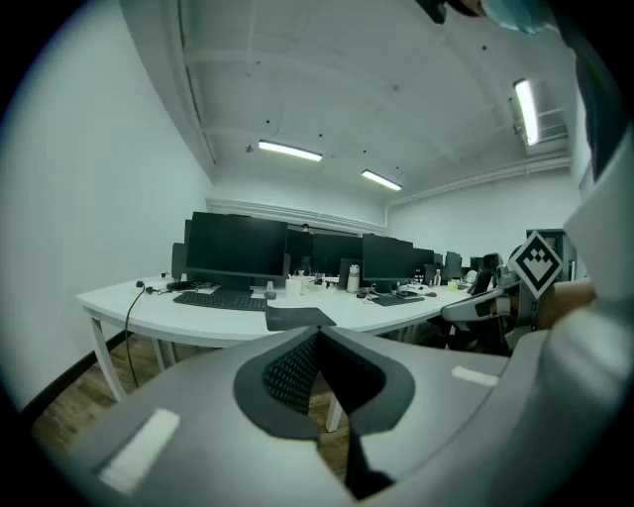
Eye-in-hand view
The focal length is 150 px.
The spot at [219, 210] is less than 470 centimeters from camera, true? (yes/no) yes
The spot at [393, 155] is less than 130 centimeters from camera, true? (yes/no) no
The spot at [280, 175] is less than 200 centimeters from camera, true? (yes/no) no
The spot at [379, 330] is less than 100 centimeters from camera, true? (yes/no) yes
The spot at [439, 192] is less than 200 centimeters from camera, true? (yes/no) no
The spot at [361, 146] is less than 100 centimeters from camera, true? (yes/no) no
